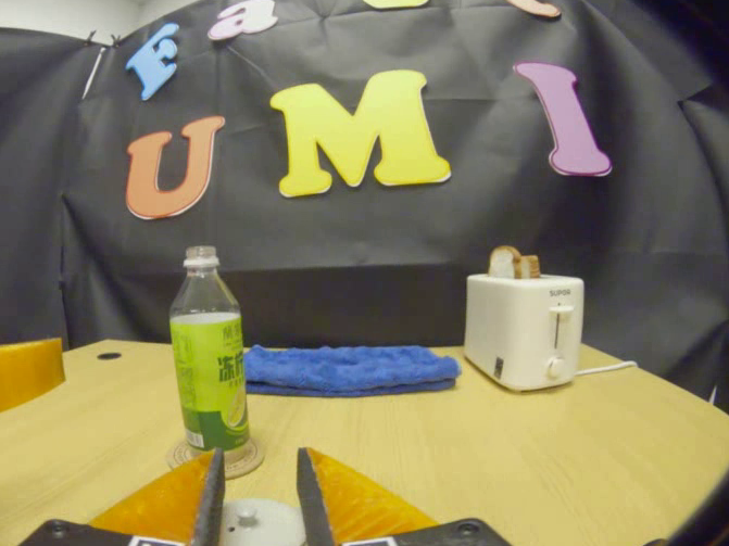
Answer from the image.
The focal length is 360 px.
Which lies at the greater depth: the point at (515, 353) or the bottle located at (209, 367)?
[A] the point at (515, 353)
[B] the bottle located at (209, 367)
A

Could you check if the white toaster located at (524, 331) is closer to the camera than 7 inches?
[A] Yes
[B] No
B

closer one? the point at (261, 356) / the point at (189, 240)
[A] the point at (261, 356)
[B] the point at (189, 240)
A

